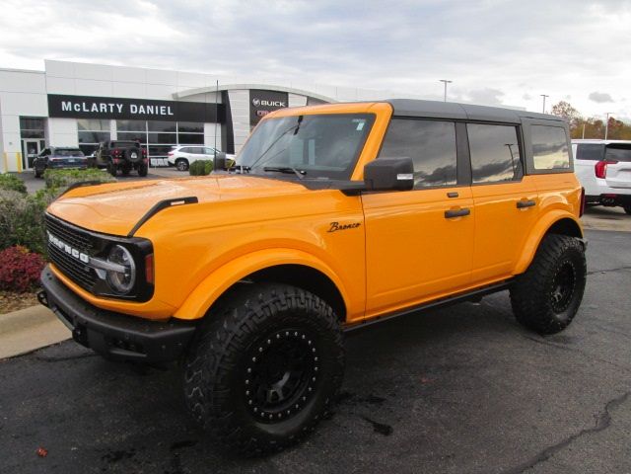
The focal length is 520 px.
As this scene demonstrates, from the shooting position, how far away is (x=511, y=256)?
4.29 metres

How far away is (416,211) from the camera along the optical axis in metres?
3.49

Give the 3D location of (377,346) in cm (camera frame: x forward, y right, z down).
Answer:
(444, 52, 93)

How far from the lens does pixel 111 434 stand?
3033mm

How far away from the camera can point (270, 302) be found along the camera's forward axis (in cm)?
271

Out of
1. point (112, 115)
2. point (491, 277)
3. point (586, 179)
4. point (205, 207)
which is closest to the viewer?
point (205, 207)

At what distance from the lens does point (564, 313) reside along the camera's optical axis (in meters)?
4.84

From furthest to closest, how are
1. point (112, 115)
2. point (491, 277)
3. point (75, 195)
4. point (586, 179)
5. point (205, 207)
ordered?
point (112, 115)
point (586, 179)
point (491, 277)
point (75, 195)
point (205, 207)

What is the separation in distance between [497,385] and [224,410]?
82.5 inches

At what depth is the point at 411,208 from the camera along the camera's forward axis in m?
3.47

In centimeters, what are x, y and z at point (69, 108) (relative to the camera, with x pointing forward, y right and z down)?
(3381, -1595, -835)

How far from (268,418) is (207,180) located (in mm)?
1788

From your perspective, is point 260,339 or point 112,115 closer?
point 260,339

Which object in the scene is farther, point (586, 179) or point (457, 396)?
point (586, 179)

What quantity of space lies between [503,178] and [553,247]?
0.84 metres

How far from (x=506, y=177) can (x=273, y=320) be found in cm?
258

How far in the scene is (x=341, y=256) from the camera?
3084mm

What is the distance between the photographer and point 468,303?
5754mm

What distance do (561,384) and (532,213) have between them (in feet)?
4.66

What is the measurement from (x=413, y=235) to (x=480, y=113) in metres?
1.40

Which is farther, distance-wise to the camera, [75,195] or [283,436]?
[75,195]

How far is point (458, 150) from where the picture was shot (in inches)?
156

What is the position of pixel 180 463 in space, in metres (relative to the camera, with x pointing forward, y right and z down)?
(2.76, -0.71, 1.20)
